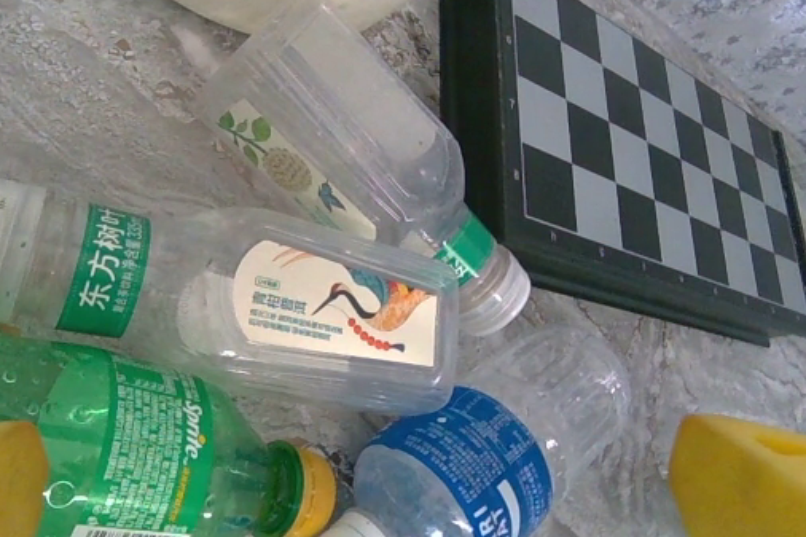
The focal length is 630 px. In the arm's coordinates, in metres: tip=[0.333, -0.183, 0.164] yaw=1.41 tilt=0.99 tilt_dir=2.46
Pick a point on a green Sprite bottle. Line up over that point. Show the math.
Green Sprite bottle: pixel (77, 418)
Where the gripper would land: (150, 455)
Error right in the picture ~ -0.020 m
Error up in the picture ~ 0.008 m
Picture right, in the arm's axes = (cos(yaw), sin(yaw)) = (cos(1.41), sin(1.41)) = (0.160, 0.987)
Picture up, in the arm's axes = (-sin(yaw), cos(yaw)) = (-0.987, 0.160)
Move = error right * picture right + error up * picture up = -0.020 * (0.160, 0.987) + 0.008 * (-0.987, 0.160) = (-0.011, -0.018) m
Target = tip + move = (0.333, -0.183) + (-0.011, -0.018) = (0.322, -0.201) m
Distance to move = sqrt((-0.011)**2 + (-0.018)**2) = 0.021 m
Lined up before moving (within 0.02 m)? 0.021 >= 0.02, so no
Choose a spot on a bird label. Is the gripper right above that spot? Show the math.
Bird label: pixel (290, 314)
Where the gripper would land: (150, 455)
Error right in the picture ~ 0.038 m
Error up in the picture ~ 0.041 m
Picture right, in the arm's axes = (cos(yaw), sin(yaw)) = (cos(1.41), sin(1.41)) = (0.160, 0.987)
Picture up, in the arm's axes = (-sin(yaw), cos(yaw)) = (-0.987, 0.160)
Move = error right * picture right + error up * picture up = 0.038 * (0.160, 0.987) + 0.041 * (-0.987, 0.160) = (-0.034, 0.044) m
Target = tip + move = (0.333, -0.183) + (-0.034, 0.044) = (0.299, -0.139) m
Distance to move = sqrt((-0.034)**2 + 0.044**2) = 0.056 m
Lined up (within 0.02 m)? 0.056 >= 0.02, so no
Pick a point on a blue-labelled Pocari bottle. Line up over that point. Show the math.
Blue-labelled Pocari bottle: pixel (481, 474)
Where the gripper would land: (150, 455)
Error right in the picture ~ 0.118 m
Error up in the picture ~ -0.006 m
Picture right, in the arm's axes = (cos(yaw), sin(yaw)) = (cos(1.41), sin(1.41)) = (0.160, 0.987)
Picture up, in the arm's axes = (-sin(yaw), cos(yaw)) = (-0.987, 0.160)
Move = error right * picture right + error up * picture up = 0.118 * (0.160, 0.987) + (-0.006) * (-0.987, 0.160) = (0.025, 0.116) m
Target = tip + move = (0.333, -0.183) + (0.025, 0.116) = (0.358, -0.067) m
Distance to move = sqrt(0.025**2 + 0.116**2) = 0.119 m
Lined up before moving (within 0.02 m)? 0.119 >= 0.02, so no
